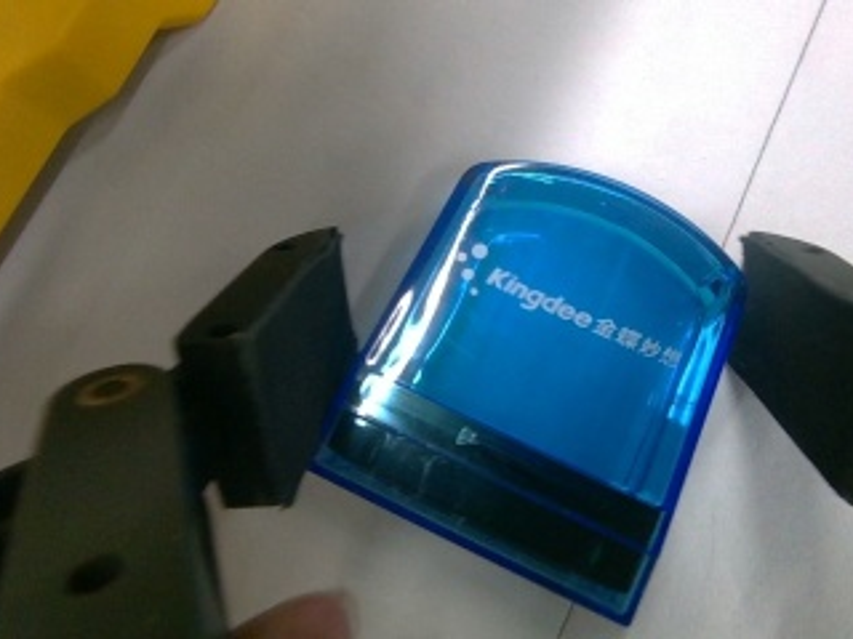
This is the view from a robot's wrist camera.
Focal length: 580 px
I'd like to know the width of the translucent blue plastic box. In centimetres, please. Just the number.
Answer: 4.8
